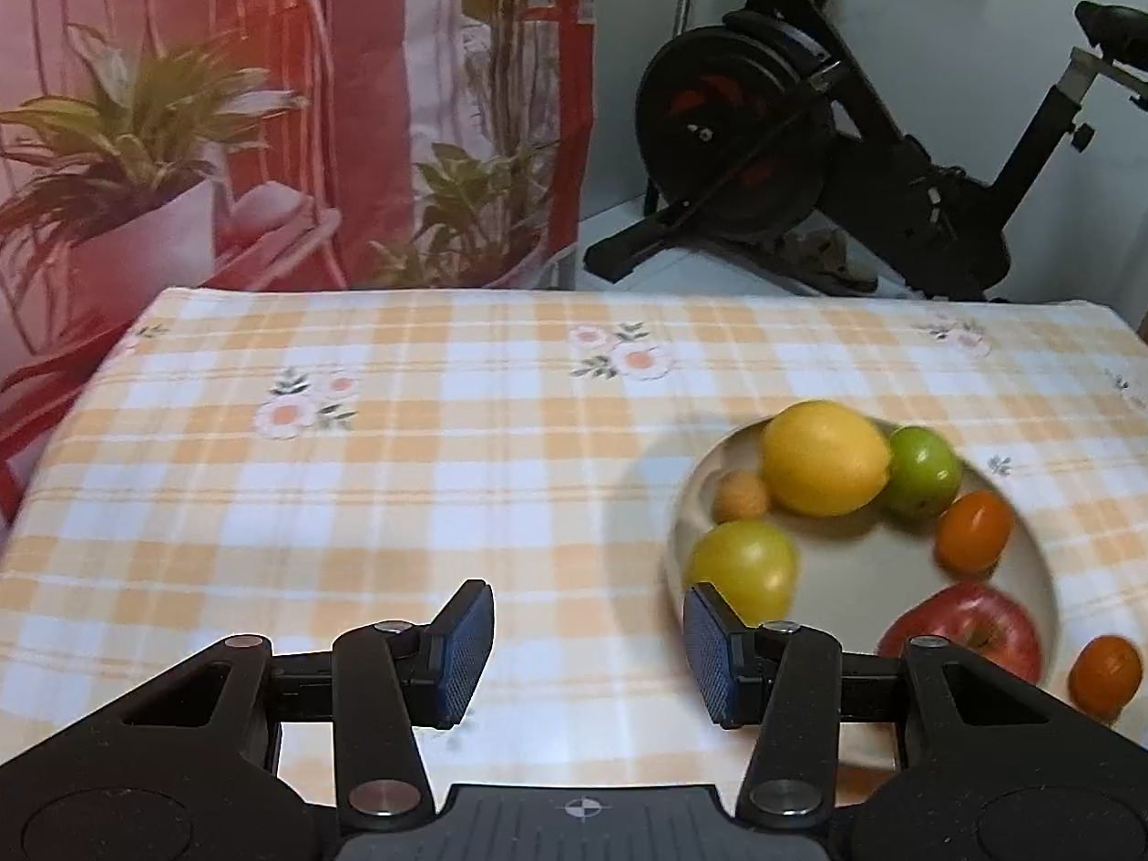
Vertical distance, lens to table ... 25 cm
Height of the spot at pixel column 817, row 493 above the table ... 3 cm
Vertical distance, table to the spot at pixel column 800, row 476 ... 4 cm
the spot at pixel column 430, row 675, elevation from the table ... 15 cm
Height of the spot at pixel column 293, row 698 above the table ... 16 cm
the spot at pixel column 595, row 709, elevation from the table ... 0 cm
